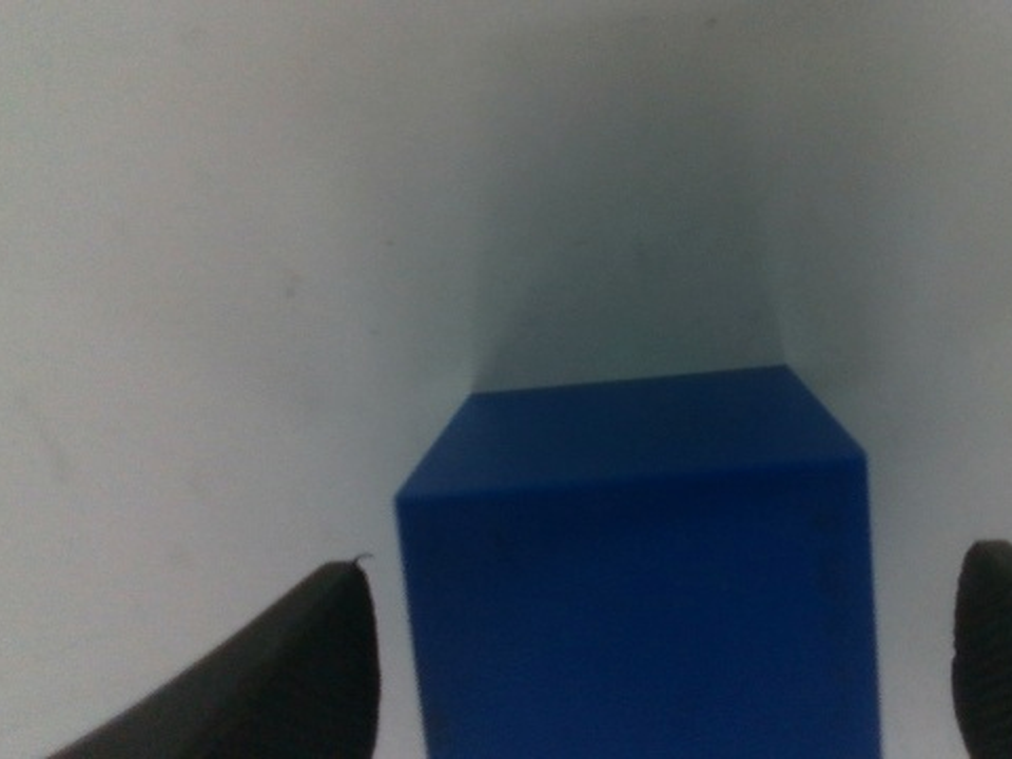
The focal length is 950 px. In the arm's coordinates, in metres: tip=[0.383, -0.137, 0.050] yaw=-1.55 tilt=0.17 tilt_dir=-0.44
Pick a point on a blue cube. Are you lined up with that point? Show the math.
Blue cube: at (637, 570)
Spot straight below the gripper: (663, 628)
Gap right in the picture ≈ -0.004 m
Gap up in the picture ≈ 0.013 m
Picture right, in the arm's axes = (cos(yaw), sin(yaw)) = (cos(-1.55), sin(-1.55)) = (0.021, -1.000)
Picture up, in the arm's axes = (-sin(yaw), cos(yaw)) = (1.000, 0.021)
Move = gap right × picture right + gap up × picture up = -0.004 × (0.021, -1.000) + 0.013 × (1.000, 0.021) = (0.013, 0.004) m
Target = tip + move = (0.383, -0.137) + (0.013, 0.004) = (0.396, -0.133) m
Distance to move = √(0.013² + 0.004²) = 0.014 m
Lined up (within 0.02 m)? 0.014 < 0.02, so yes
